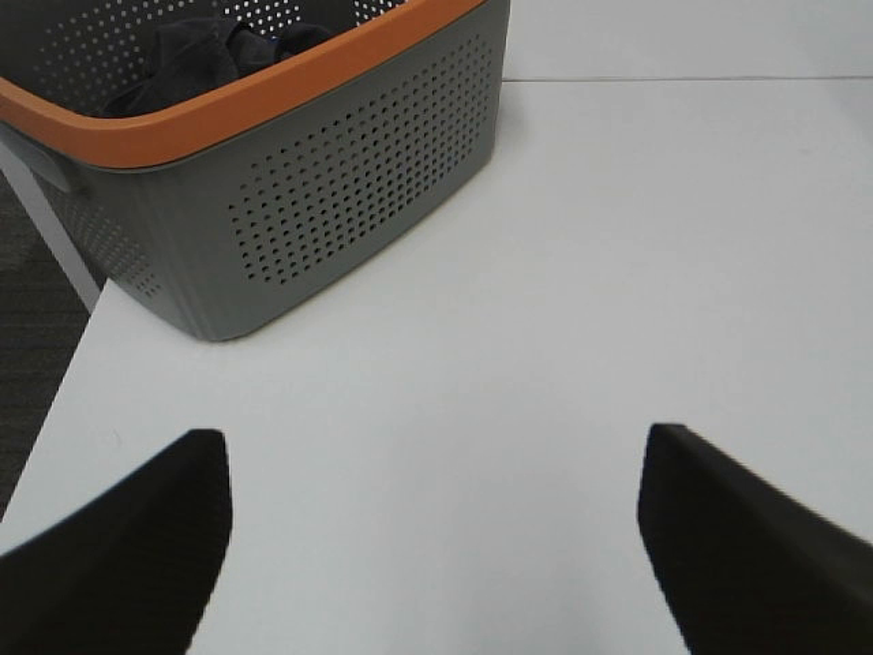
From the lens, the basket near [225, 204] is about 396 mm away.
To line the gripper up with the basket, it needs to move 118 mm left.
